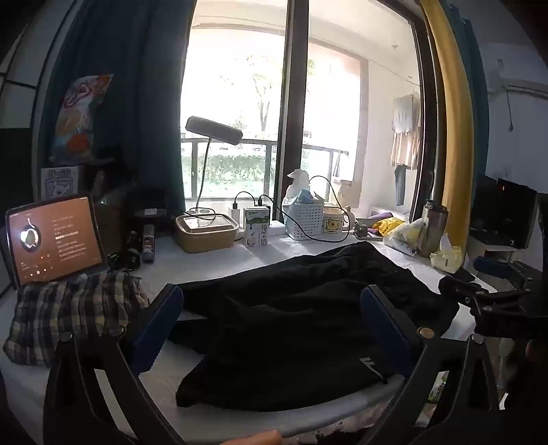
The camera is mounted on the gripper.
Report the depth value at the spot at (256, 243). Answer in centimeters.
Roughly 57.7 cm

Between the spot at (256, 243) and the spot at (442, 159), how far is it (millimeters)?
Roughly 913 mm

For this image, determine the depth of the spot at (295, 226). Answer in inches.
Roughly 24.7 in

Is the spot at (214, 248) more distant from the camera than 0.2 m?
Yep

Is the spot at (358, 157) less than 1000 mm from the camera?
Nope

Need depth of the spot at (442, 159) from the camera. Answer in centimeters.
Roughly 70.2 cm

